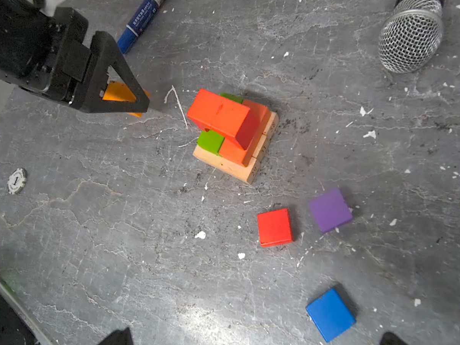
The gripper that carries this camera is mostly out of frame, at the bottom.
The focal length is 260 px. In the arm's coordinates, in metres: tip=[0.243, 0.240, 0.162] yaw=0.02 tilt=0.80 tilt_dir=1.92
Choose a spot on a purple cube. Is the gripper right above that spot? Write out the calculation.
Purple cube: at (330, 209)
Where the gripper would land: (303, 302)
Error right in the picture ≈ 0.031 m
Error up in the picture ≈ 0.075 m
Picture right, in the arm's axes = (cos(yaw), sin(yaw)) = (cos(0.02), sin(0.02)) = (1.000, 0.020)
Picture up, in the arm's axes = (-sin(yaw), cos(yaw)) = (-0.020, 1.000)
Move = error right × picture right + error up × picture up = 0.031 × (1.000, 0.020) + 0.075 × (-0.020, 1.000) = (0.029, 0.076) m
Target = tip + move = (0.243, 0.240) + (0.029, 0.076) = (0.272, 0.316) m
Length of the move = √(0.029² + 0.076²) = 0.081 m
Lined up (within 0.02 m)? 0.081 ≥ 0.02, so no
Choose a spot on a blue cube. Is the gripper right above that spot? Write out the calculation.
Blue cube: at (330, 315)
Where the gripper would land: (303, 302)
Error right in the picture ≈ 0.023 m
Error up in the picture ≈ -0.007 m
Picture right, in the arm's axes = (cos(yaw), sin(yaw)) = (cos(0.02), sin(0.02)) = (1.000, 0.020)
Picture up, in the arm's axes = (-sin(yaw), cos(yaw)) = (-0.020, 1.000)
Move = error right × picture right + error up × picture up = 0.023 × (1.000, 0.020) + (-0.007) × (-0.020, 1.000) = (0.023, -0.007) m
Target = tip + move = (0.243, 0.240) + (0.023, -0.007) = (0.266, 0.233) m
Length of the move = √(0.023² + (-0.007)²) = 0.024 m
Lined up (within 0.02 m)? 0.024 ≥ 0.02, so no
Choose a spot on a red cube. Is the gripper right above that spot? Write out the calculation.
Red cube: at (274, 227)
Where the gripper would land: (303, 302)
Error right in the picture ≈ -0.022 m
Error up in the picture ≈ 0.063 m
Picture right, in the arm's axes = (cos(yaw), sin(yaw)) = (cos(0.02), sin(0.02)) = (1.000, 0.020)
Picture up, in the arm's axes = (-sin(yaw), cos(yaw)) = (-0.020, 1.000)
Move = error right × picture right + error up × picture up = -0.022 × (1.000, 0.020) + 0.063 × (-0.020, 1.000) = (-0.023, 0.063) m
Target = tip + move = (0.243, 0.240) + (-0.023, 0.063) = (0.220, 0.303) m
Length of the move = √((-0.023)² + 0.063²) = 0.067 m
Lined up (within 0.02 m)? 0.067 ≥ 0.02, so no
